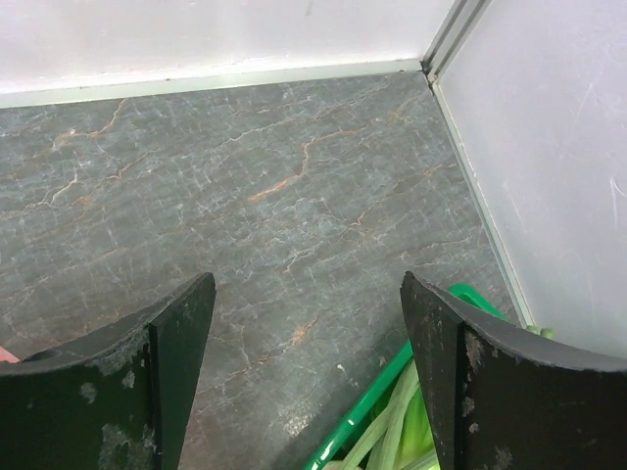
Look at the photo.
The distance from the fingertips to the green vegetable tray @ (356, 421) is 9.6 inches.
